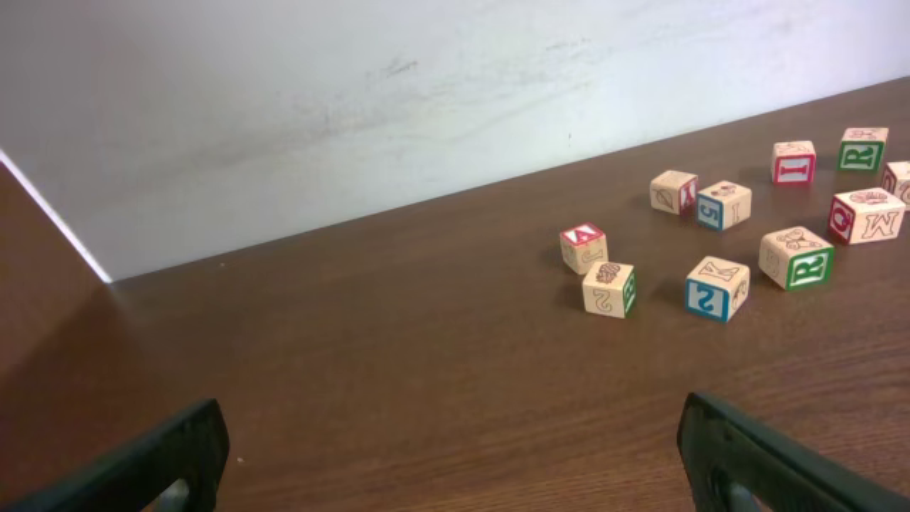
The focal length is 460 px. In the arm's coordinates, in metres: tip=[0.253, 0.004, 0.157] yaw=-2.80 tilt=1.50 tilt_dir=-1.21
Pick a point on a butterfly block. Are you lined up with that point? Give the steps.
Butterfly block: at (718, 278)
Going straight down, the gripper lands: below the picture
Gap right in the picture ≈ 0.150 m
Gap up in the picture ≈ 0.199 m
Picture right, in the arm's axes = (cos(yaw), sin(yaw)) = (cos(-2.80), sin(-2.80)) = (-0.942, -0.335)
Picture up, in the arm's axes = (-sin(yaw), cos(yaw)) = (0.335, -0.942)
Move = gap right · picture right + gap up · picture up = 0.150 · (-0.942, -0.335) + 0.199 · (0.335, -0.942) = (-0.075, -0.238) m
New position = tip + move = (0.253, 0.004) + (-0.075, -0.238) = (0.178, -0.234) m
Length of the move = √((-0.075)² + (-0.238)²) = 0.250 m
Lined up (within 0.02 m)? 0.250 ≥ 0.02, so no
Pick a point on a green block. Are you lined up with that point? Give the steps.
Green block: at (811, 265)
Going straight down, the gripper lands: below the picture
Gap right in the picture ≈ 0.217 m
Gap up in the picture ≈ 0.207 m
Picture right, in the arm's axes = (cos(yaw), sin(yaw)) = (cos(-2.80), sin(-2.80)) = (-0.942, -0.335)
Picture up, in the arm's axes = (-sin(yaw), cos(yaw)) = (0.335, -0.942)
Move = gap right · picture right + gap up · picture up = 0.217 · (-0.942, -0.335) + 0.207 · (0.335, -0.942) = (-0.135, -0.268) m
New position = tip + move = (0.253, 0.004) + (-0.135, -0.268) = (0.118, -0.264) m
Length of the move = √((-0.135)² + (-0.268)²) = 0.300 m
Lined up (within 0.02 m)? 0.300 ≥ 0.02, so no
